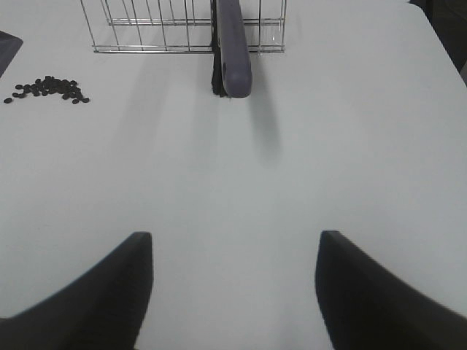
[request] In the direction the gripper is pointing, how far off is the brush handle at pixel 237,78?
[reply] 9.5 inches.
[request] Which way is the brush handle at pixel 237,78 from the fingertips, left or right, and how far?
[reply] Right by 0.3 inches.
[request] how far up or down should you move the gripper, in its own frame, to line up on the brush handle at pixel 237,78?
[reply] Up by 1.0 inches.
